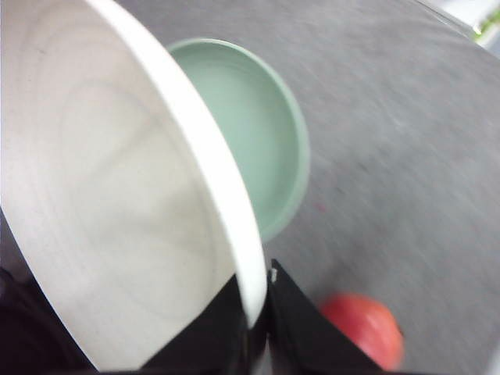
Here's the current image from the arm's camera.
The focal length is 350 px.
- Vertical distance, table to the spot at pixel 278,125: 140 mm.
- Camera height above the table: 387 mm.
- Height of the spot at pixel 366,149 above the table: 0 mm.
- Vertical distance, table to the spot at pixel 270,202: 88 mm.
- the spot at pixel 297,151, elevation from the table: 140 mm.
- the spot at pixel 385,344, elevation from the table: 71 mm.
